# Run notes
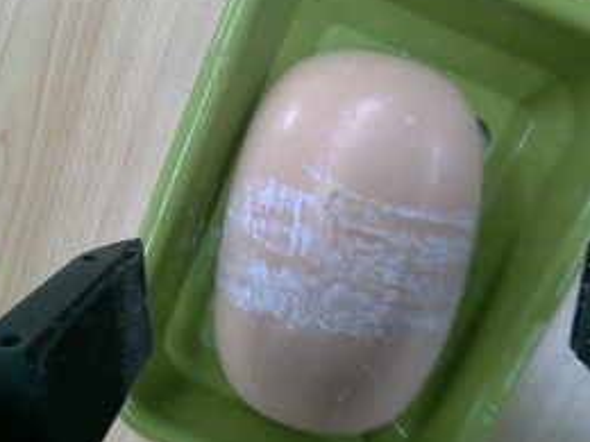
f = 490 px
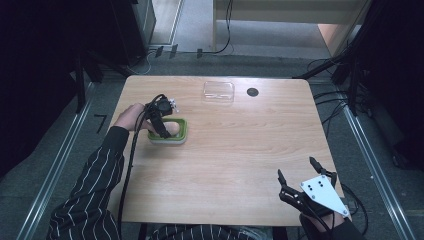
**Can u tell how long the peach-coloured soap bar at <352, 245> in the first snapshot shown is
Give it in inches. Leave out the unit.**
3

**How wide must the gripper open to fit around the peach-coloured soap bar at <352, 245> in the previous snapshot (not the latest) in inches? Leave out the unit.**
2

